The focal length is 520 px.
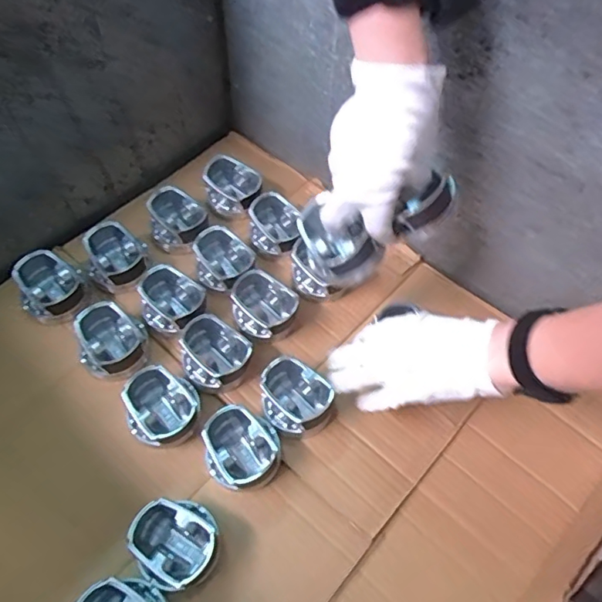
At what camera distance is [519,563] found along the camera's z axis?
49.8 cm

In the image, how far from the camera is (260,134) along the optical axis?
748 mm

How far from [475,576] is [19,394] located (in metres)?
0.507

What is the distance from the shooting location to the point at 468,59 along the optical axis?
45.4 centimetres

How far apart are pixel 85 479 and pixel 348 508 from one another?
27.3cm

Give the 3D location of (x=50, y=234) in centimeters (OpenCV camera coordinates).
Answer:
(-32.0, -8.5, 66.2)

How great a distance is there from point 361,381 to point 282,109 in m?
0.397

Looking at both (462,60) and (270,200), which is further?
(270,200)

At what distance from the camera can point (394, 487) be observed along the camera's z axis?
0.522m

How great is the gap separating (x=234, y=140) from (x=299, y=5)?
242 millimetres

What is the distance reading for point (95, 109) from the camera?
601mm

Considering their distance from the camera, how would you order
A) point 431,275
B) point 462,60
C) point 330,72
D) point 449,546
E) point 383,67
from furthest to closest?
point 431,275
point 330,72
point 449,546
point 462,60
point 383,67

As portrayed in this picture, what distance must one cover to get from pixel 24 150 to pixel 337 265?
37.2 centimetres

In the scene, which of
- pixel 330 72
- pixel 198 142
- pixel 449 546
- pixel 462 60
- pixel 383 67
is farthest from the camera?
pixel 198 142

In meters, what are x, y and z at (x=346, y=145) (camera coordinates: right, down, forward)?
(0.038, -0.129, 0.429)

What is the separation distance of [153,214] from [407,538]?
46.7 cm

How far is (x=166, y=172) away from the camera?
2.456 ft

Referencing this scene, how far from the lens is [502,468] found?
1.773ft

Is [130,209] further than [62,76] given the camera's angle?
Yes

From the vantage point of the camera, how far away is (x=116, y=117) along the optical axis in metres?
0.627

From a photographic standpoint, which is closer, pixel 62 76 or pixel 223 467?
pixel 223 467

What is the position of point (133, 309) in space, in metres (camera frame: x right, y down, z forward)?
(-0.206, 0.010, 0.635)

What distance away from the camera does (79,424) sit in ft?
1.853
